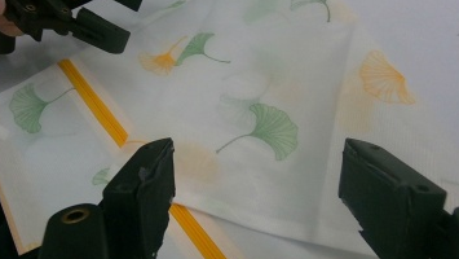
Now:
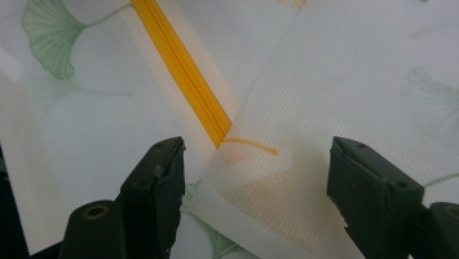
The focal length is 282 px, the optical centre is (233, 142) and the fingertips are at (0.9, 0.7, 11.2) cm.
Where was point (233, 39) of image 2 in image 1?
[131, 96]
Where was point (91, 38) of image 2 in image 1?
[51, 108]
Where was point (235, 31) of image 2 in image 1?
[134, 92]
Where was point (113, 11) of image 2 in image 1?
[63, 92]
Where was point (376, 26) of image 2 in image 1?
[205, 77]
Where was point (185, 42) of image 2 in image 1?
[104, 101]
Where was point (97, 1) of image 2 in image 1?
[54, 89]
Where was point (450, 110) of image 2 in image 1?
[239, 110]
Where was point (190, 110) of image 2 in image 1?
[107, 134]
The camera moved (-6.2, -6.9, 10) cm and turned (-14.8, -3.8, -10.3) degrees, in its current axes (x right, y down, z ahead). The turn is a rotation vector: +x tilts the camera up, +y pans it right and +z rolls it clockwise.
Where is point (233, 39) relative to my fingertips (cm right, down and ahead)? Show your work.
Same point in image 1: (131, 96)
Lens distortion: small
Without the rotation = (131, 96) rotated by (14.8, 3.8, 10.3) degrees = (161, 1)
Parallax in x = 161 - 233 = -72 px
Pixels from centre = 161 - 233 = -72 px
Depth = (focal length * move right - pixels from centre * move ahead) / parallax = (282 * (-6.2) - (-72) * 10) / (-72) = (-1748.4 - (-720)) / (-72) = -1028.4 / (-72) = 14.3 cm
Right of the camera = (x - centre x) * depth / focal length = (233 - 233) * 14.3 / 282 = 0.0 cm
Down from the camera = (y - centre y) * depth / focal length = (39 - 142) * 14.3 / 282 = -5.2 cm
Offset = (right, down, depth) - fingertips = (0.0, -5.2, 14.3) - (0.9, 0.7, 11.2) = (-0.9, -5.9, 3.1) cm
Between the fingers? no
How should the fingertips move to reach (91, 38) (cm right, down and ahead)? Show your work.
Same point in image 1: (51, 108)
Lens distortion: small
Without the rotation = (51, 108) rotated by (14.8, 3.8, 10.3) degrees = (79, 0)
Parallax in y = 0 - 38 = -38 px
Pixels from centre = 0 - 142 = -142 px
Depth = (focal length * move down - pixels from centre * move ahead) / parallax = (282 * (-6.9) - (-142) * 10) / (-38) = (-1945.8 - (-1420)) / (-38) = -525.8 / (-38) = 13.8 cm
Right of the camera = (x - centre x) * depth / focal length = (91 - 233) * 13.8 / 282 = -6.9 cm
Down from the camera = (y - centre y) * depth / focal length = (38 - 142) * 13.8 / 282 = -5.1 cm
Offset = (right, down, depth) - fingertips = (-6.9, -5.1, 13.8) - (0.9, 0.7, 11.2) = (-7.8, -5.8, 2.6) cm
Between the fingers? no
